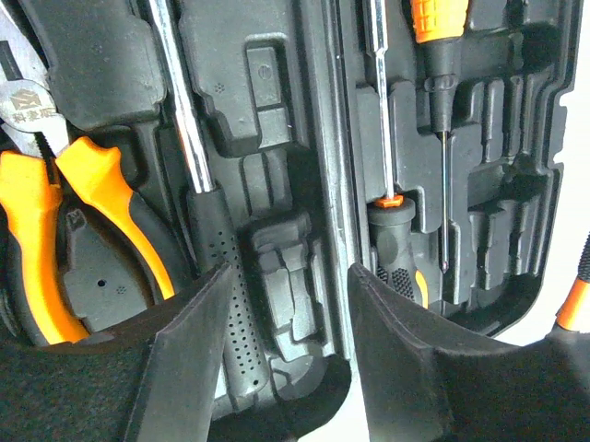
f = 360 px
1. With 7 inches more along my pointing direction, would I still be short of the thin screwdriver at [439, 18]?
no
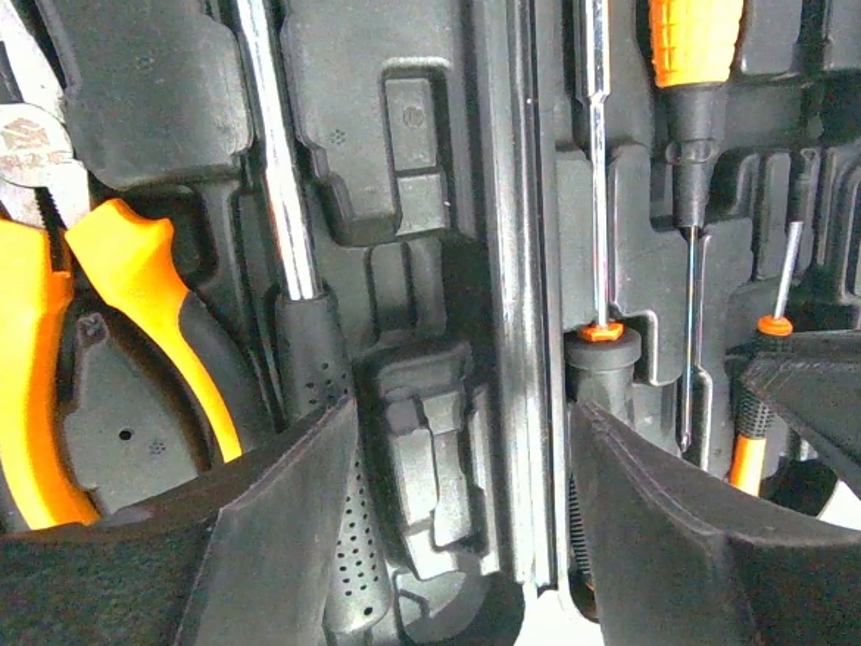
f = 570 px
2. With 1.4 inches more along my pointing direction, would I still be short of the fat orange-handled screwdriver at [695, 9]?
yes
